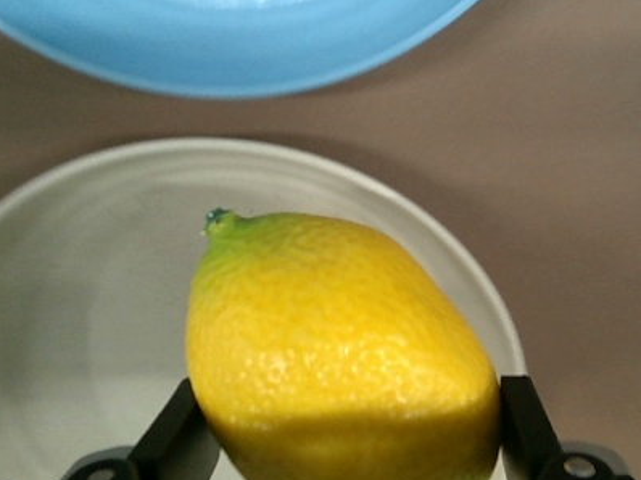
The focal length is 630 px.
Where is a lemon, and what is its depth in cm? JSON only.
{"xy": [348, 390], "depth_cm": 12.3}
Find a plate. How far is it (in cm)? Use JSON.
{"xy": [47, 342], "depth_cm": 21.2}
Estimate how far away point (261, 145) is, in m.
0.182
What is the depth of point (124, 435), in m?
0.228
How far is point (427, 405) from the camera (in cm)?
12.7
